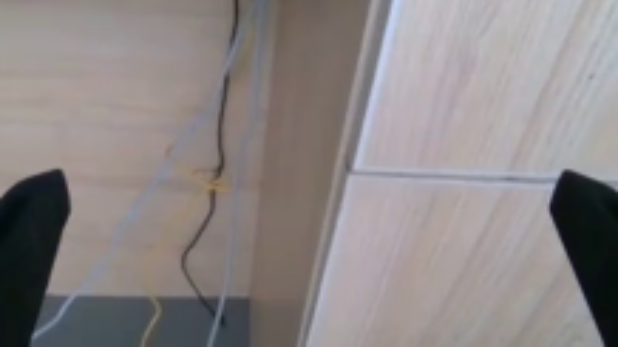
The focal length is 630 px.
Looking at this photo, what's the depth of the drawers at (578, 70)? About 34.8 centimeters.
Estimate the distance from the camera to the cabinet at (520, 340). About 51.3 centimeters.
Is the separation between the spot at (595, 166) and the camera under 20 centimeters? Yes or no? No.
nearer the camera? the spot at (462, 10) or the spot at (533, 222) The spot at (462, 10).
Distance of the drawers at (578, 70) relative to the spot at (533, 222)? About 11.9 centimeters.
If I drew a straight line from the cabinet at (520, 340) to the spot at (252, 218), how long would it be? About 61.8 centimeters.
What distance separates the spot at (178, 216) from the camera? About 106.2 centimeters.
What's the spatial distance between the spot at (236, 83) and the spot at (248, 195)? About 21.9 centimeters.
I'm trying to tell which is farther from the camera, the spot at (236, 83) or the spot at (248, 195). The spot at (248, 195).
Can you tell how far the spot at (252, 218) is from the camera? About 106.8 centimeters.
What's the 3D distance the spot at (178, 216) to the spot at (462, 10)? About 81.9 centimeters.
